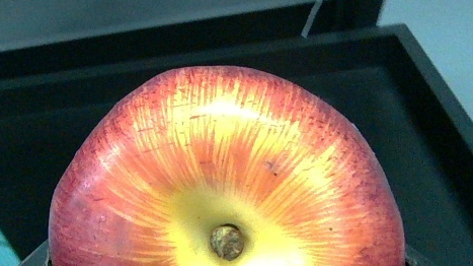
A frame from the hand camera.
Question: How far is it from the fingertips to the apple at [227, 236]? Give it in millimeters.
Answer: 28

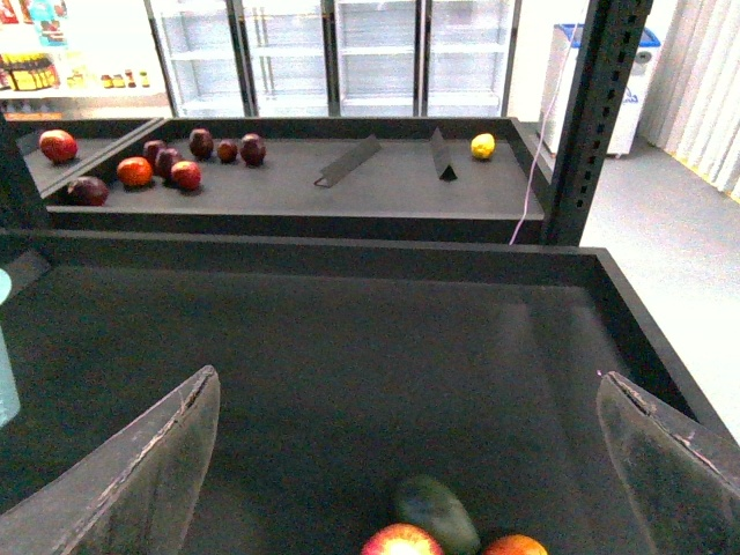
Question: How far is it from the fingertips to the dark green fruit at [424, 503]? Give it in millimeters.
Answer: 407

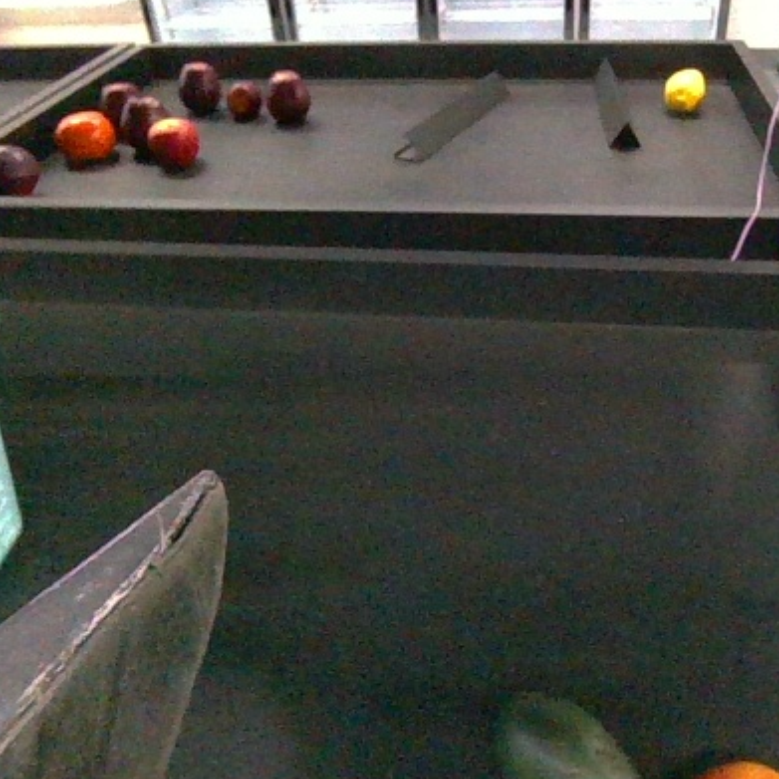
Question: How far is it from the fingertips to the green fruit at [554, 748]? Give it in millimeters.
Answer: 399

